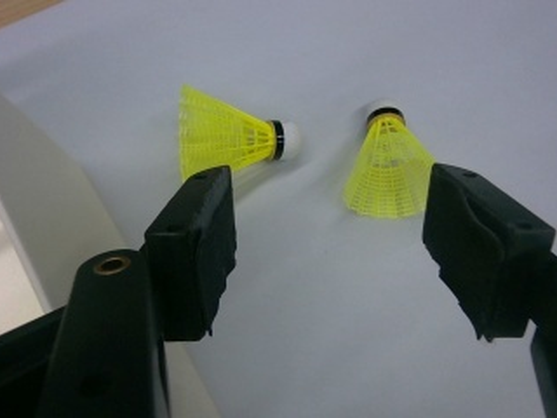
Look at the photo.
(1) distance camera the spot at pixel [355, 44]
(A) 14.9 cm
(B) 10.5 cm
(C) 21.2 cm
(D) 30.3 cm
Solution: D
(2) Is the spot at pixel [502, 237] more remote from the camera than the spot at pixel [448, 89]?
(A) No
(B) Yes
Solution: A
(3) The spot at pixel [147, 145] and the white plastic bin @ [13, 199]: which of them is farther from the lens?
(A) the spot at pixel [147, 145]
(B) the white plastic bin @ [13, 199]
Solution: A
(4) Please compare the spot at pixel [7, 229] and the spot at pixel [185, 68] and say which is nearer to the camera.
(A) the spot at pixel [7, 229]
(B) the spot at pixel [185, 68]
Solution: A
(5) Tell me the distance from the viewpoint to the spot at pixel [194, 237].
(A) 12.2 cm
(B) 7.7 cm
Solution: B
(6) I'm wondering how far the white plastic bin @ [13, 199] is from the spot at pixel [355, 44].
(A) 54.1 cm
(B) 27.0 cm
(C) 218.0 cm
(D) 108.6 cm
Solution: B
